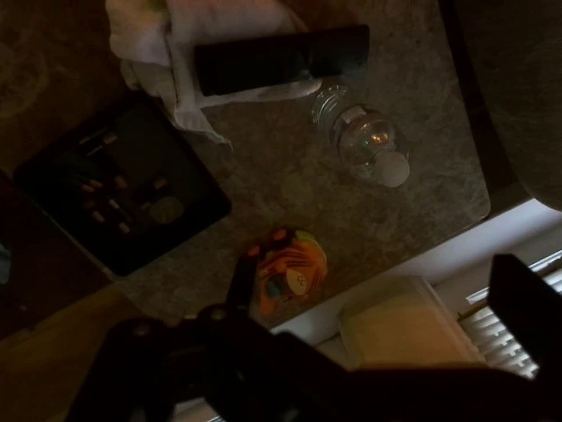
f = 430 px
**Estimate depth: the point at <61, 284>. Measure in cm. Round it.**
125 cm

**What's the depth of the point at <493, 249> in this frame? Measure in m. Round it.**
0.74 m

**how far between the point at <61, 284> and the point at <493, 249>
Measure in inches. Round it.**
44 in

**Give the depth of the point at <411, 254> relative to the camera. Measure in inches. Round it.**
26 in

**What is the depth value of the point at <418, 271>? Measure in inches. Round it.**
29 in

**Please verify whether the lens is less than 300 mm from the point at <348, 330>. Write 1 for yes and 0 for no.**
0

